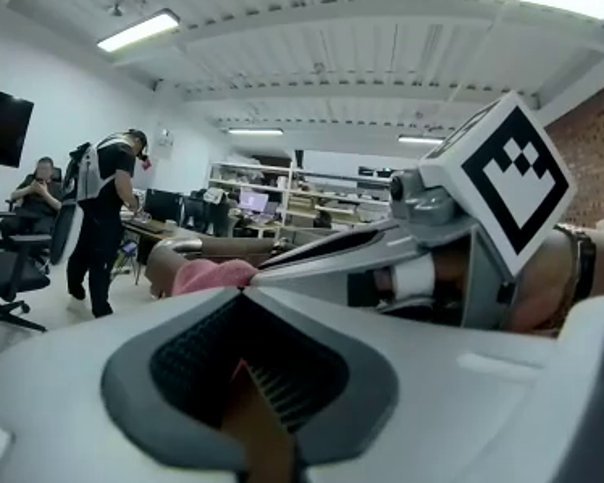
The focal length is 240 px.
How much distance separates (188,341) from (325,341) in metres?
0.044

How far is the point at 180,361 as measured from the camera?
0.077m

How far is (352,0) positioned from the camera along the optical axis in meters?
1.671

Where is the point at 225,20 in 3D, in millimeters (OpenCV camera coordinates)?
(-781, -2480, 1913)

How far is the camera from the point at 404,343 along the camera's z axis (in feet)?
0.256

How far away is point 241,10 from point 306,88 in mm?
1708

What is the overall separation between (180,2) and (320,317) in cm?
318.1

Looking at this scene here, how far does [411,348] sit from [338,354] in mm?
22

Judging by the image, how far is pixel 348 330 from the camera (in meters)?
0.085

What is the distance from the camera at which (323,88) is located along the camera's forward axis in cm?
330.3

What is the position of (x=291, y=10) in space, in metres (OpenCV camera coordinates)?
(0.019, -2.321, 1.789)

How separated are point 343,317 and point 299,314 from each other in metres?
0.016

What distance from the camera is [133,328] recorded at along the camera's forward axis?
0.233ft

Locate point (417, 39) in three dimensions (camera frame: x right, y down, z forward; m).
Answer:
(1.482, -2.133, 2.130)

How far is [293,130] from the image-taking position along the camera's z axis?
14.843ft

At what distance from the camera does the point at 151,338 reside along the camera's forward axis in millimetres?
68

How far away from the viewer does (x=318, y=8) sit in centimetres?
174.3
